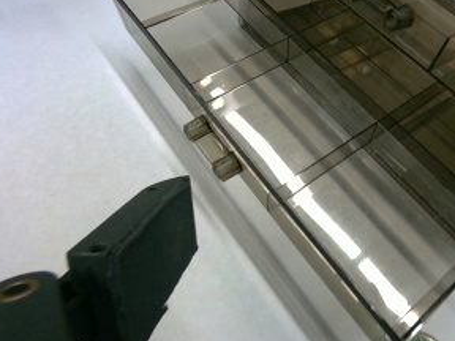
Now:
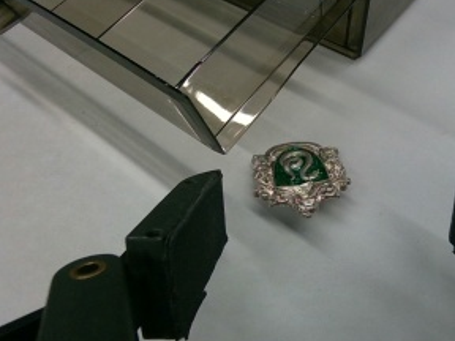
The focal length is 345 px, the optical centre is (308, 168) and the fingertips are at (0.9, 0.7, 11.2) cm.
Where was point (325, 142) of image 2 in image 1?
[440, 336]
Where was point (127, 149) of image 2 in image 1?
[280, 291]
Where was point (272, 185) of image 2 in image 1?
out of view
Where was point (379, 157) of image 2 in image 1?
out of view
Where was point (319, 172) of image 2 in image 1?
out of view
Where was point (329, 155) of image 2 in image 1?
out of view
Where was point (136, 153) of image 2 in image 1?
[287, 299]
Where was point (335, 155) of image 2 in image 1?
out of view
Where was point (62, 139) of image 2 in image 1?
[227, 263]
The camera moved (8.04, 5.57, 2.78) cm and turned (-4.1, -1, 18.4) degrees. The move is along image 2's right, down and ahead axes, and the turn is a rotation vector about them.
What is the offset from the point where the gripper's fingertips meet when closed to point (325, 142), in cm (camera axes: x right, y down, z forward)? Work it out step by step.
Same point in image 1: (440, 336)
Lens distortion: small
Without the rotation = (440, 336) rotated by (4.1, 1, -18.4) degrees = (485, 258)
Parallax in x = 485 - 325 = 160 px
Pixels from centre = 485 - 308 = 177 px
Depth = (focal length * move right - pixels from centre * move ahead) / parallax = (345 * 8.04 - 177 * 2.78) / 160 = (2773.8 - 492.06) / 160 = 2281.74 / 160 = 14.3 cm
Right of the camera = (x - centre x) * depth / focal length = (325 - 308) * 14.3 / 345 = 0.7 cm
Down from the camera = (y - centre y) * depth / focal length = (142 - 168) * 14.3 / 345 = -1.1 cm
From the fingertips = (right, down, depth) - fingertips = (0.7, -1.1, 14.3) - (0.9, 0.7, 11.2) = (-0.2, -1.8, 3.1) cm
Between the fingers? no
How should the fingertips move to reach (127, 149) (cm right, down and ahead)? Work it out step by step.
Same point in image 1: (280, 291)
Lens distortion: small
Without the rotation = (280, 291) rotated by (4.1, 1, -18.4) degrees = (322, 266)
Parallax in x = 322 - 127 = 195 px
Pixels from centre = 322 - 308 = 14 px
Depth = (focal length * move right - pixels from centre * move ahead) / parallax = (345 * 8.04 - 14 * 2.78) / 195 = (2773.8 - 38.92) / 195 = 2734.88 / 195 = 14.0 cm
Right of the camera = (x - centre x) * depth / focal length = (127 - 308) * 14.0 / 345 = -7.3 cm
Down from the camera = (y - centre y) * depth / focal length = (149 - 168) * 14.0 / 345 = -0.8 cm
From the fingertips = (right, down, depth) - fingertips = (-7.3, -0.8, 14.0) - (0.9, 0.7, 11.2) = (-8.2, -1.5, 2.8) cm
Between the fingers? no
